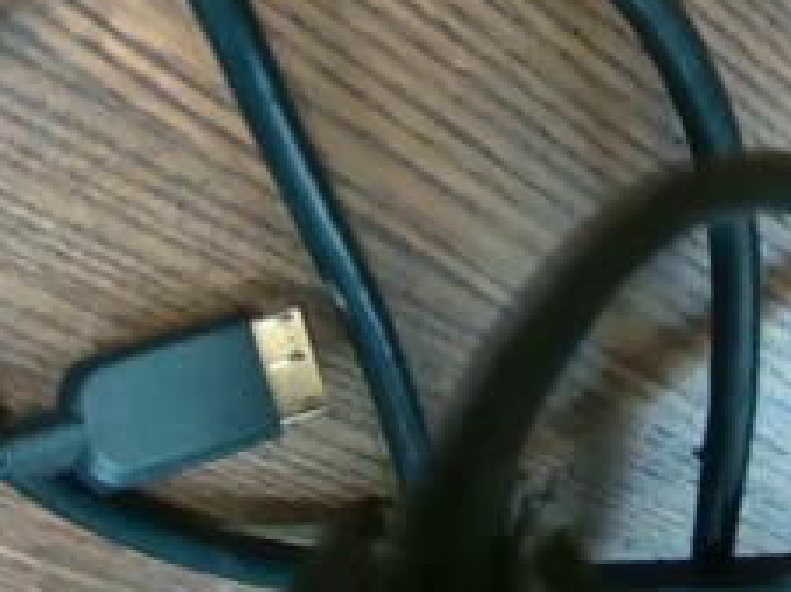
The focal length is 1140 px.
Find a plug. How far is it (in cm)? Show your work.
Position in the image: (194, 397)
Edge pixels: (81, 431), (312, 361)
Span in the image = sqrt((312 - 81)^2 + (431 - 361)^2) = 241 px
Actual span: about 2.6 cm
Depth = focal length * actual span / span in the image = 1140 * 2.6 / 241 = 12.3 cm
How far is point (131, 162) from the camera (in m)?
0.124
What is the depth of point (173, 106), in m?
0.123
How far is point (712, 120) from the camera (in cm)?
13.3
